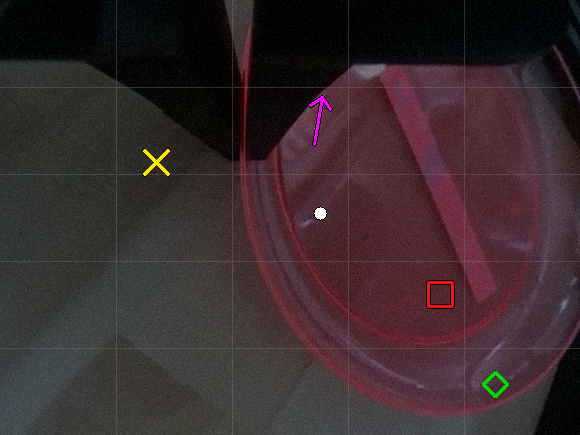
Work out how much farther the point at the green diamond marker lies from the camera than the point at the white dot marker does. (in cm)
2.2

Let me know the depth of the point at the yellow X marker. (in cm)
9.6

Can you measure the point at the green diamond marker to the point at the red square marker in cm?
3.8

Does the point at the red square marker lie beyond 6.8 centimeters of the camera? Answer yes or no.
Yes

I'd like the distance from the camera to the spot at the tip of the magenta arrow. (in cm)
11.7

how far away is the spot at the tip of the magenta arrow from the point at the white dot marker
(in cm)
3.5

